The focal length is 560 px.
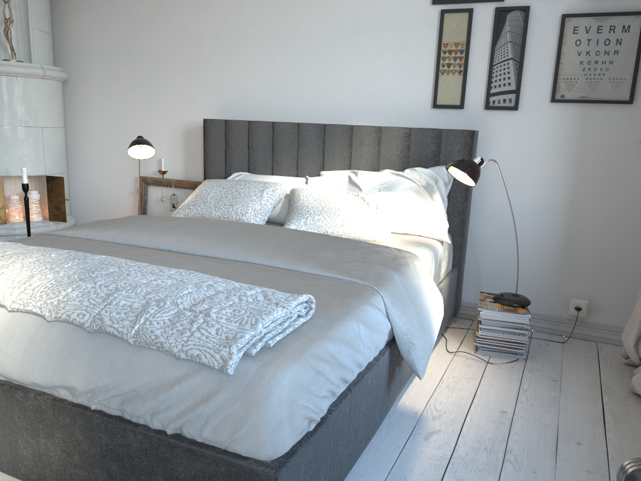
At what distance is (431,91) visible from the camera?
3.04m

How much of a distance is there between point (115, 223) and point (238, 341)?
139 centimetres

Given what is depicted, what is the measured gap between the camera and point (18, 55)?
3.63 meters

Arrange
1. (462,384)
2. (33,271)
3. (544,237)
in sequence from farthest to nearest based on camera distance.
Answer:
1. (544,237)
2. (462,384)
3. (33,271)

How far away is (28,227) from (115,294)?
2.46 metres

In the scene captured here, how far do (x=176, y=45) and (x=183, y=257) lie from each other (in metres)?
2.19

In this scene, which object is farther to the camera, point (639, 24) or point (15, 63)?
point (15, 63)

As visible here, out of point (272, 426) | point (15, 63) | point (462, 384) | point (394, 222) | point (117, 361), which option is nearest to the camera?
point (272, 426)

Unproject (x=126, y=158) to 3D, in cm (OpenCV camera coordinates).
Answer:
(-140, -66, 400)

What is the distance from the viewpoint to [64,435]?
145cm

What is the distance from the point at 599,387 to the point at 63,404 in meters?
2.08

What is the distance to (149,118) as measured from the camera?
385 centimetres

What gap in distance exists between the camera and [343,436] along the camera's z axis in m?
1.56

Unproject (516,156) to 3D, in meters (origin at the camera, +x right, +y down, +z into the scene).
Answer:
(1.03, -0.49, 2.92)

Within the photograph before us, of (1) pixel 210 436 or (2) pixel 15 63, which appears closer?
(1) pixel 210 436

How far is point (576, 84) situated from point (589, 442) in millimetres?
1717

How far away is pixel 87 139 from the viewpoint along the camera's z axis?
4127 millimetres

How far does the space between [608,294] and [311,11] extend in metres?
2.26

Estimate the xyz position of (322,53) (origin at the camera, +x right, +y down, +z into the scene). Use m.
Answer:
(0.01, -1.16, 3.25)

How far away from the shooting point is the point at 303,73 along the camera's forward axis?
10.9 ft

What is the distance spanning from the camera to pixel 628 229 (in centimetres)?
277

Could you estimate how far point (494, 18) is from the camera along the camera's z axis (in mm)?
2843

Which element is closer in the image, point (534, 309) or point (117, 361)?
point (117, 361)
